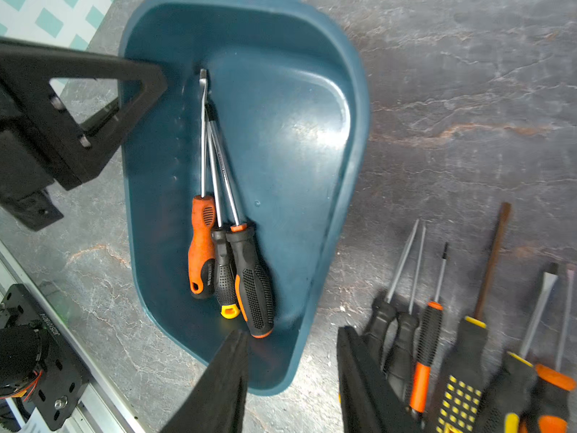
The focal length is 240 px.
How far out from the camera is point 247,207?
0.722 ft

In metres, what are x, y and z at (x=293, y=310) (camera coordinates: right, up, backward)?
(0.004, -0.079, -0.223)

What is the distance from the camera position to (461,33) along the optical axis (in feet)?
0.804

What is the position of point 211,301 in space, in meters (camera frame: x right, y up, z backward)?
(-0.077, -0.079, -0.245)

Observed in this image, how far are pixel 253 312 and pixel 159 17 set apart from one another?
0.206 metres

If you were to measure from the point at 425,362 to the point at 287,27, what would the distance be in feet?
0.783

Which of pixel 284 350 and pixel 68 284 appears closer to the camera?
pixel 284 350

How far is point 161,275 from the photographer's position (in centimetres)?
22.9

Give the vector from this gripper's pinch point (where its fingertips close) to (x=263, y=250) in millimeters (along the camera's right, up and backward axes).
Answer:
(-24, 19, -129)

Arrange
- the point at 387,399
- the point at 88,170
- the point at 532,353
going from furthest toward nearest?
the point at 532,353 → the point at 88,170 → the point at 387,399

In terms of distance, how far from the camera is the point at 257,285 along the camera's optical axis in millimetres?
208

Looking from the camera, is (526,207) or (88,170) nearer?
(88,170)

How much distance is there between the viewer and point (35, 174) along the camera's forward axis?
0.119 m

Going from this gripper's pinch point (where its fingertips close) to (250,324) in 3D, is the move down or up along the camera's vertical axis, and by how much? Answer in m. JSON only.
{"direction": "down", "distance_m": 0.040}

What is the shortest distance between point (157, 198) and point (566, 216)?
33.8cm

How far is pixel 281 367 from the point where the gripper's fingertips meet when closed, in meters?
0.107

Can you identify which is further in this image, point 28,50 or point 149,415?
point 149,415

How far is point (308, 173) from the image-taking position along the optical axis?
0.620ft

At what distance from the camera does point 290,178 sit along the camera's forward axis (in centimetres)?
19.7

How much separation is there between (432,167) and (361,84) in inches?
6.61

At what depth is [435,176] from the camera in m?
0.227

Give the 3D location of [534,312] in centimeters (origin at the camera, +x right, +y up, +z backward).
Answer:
(19.3, -7.0, -19.0)

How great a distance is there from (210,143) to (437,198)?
210 mm

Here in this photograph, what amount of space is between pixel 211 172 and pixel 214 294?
0.114 m

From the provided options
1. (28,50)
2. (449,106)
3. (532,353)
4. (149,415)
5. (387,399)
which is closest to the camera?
(387,399)

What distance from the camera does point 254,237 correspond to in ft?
0.724

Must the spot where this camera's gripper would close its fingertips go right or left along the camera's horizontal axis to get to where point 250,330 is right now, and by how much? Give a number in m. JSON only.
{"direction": "left", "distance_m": 0.035}
